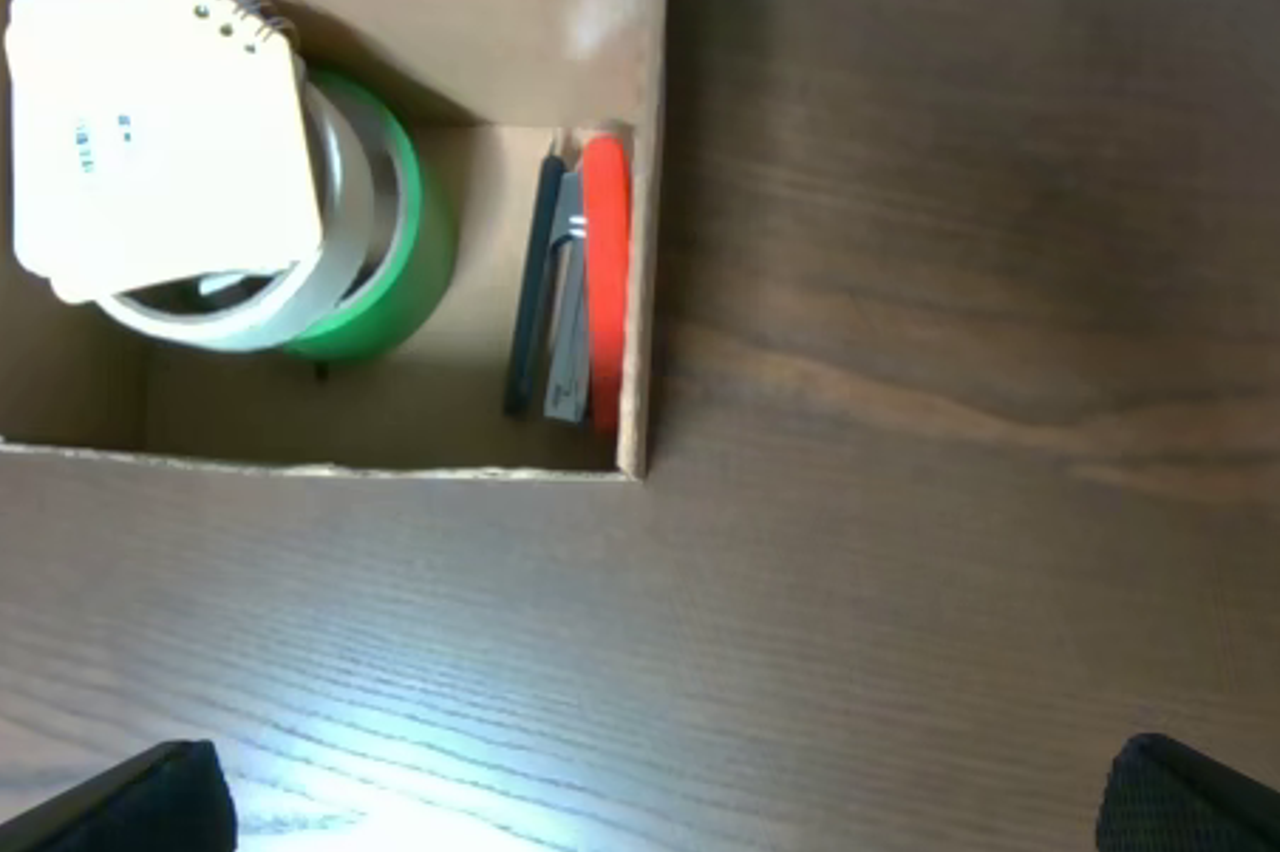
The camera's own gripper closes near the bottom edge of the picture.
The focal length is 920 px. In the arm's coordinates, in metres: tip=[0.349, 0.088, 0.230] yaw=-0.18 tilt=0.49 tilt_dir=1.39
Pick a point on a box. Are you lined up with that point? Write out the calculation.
Box: pixel (508, 55)
Where the gripper would land: (663, 613)
Gap right in the image ≈ -0.049 m
Gap up in the image ≈ 0.179 m
Image right, in the arm's axes = (cos(yaw), sin(yaw)) = (cos(-0.18), sin(-0.18)) = (0.984, -0.179)
Image up, in the arm's axes = (-sin(yaw), cos(yaw)) = (0.179, 0.984)
Move = gap right × image right + gap up × image up = -0.049 × (0.984, -0.179) + 0.179 × (0.179, 0.984) = (-0.016, 0.185) m
Target = tip + move = (0.349, 0.088) + (-0.016, 0.185) = (0.333, 0.273) m
Distance to move = √((-0.016)² + 0.185²) = 0.186 m
Lined up (within 0.02 m)? 0.186 ≥ 0.02, so no
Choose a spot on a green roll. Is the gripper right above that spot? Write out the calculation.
Green roll: pixel (389, 307)
Where the gripper would land: (663, 613)
Gap right in the image ≈ -0.090 m
Gap up in the image ≈ 0.103 m
Image right, in the arm's axes = (cos(yaw), sin(yaw)) = (cos(-0.18), sin(-0.18)) = (0.984, -0.179)
Image up, in the arm's axes = (-sin(yaw), cos(yaw)) = (0.179, 0.984)
Move = gap right × image right + gap up × image up = -0.090 × (0.984, -0.179) + 0.103 × (0.179, 0.984) = (-0.070, 0.117) m
Target = tip + move = (0.349, 0.088) + (-0.070, 0.117) = (0.279, 0.205) m
Distance to move = √((-0.070)² + 0.117²) = 0.136 m
Lined up (within 0.02 m)? 0.136 ≥ 0.02, so no
